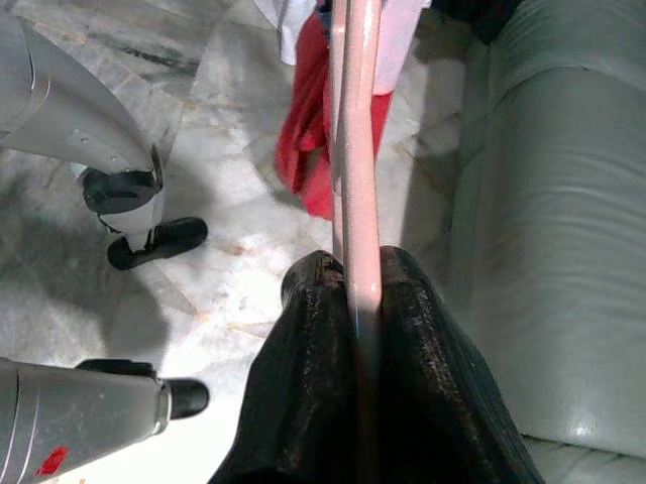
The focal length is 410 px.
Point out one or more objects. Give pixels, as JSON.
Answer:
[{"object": "hanger", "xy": [355, 151]}]

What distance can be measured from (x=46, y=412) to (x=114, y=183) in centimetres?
26.1

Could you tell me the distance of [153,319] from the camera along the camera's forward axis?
735mm

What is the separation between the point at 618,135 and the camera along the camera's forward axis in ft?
1.892

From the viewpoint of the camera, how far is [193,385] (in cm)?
70.5

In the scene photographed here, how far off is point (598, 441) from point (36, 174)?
978 mm

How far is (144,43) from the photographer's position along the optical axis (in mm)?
924

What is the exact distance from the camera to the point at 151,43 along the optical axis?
0.927m

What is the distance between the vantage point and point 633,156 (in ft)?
1.882

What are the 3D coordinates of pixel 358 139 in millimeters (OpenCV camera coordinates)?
(7, -20, 81)

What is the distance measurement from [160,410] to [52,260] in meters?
0.464

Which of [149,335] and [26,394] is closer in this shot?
[26,394]

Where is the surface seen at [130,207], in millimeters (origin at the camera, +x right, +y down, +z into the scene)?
(-235, -39, 490)

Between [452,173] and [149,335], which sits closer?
[149,335]

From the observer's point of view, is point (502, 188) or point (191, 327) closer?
point (502, 188)

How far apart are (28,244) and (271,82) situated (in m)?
0.600

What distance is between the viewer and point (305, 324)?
0.066 metres

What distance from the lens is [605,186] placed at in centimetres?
54.2
